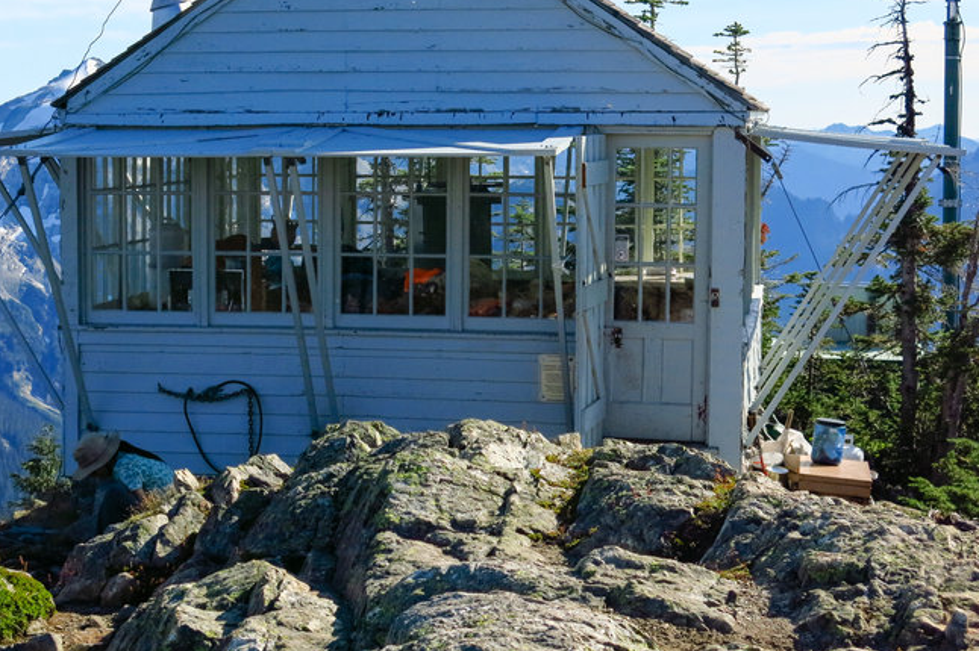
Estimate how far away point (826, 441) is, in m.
10.820
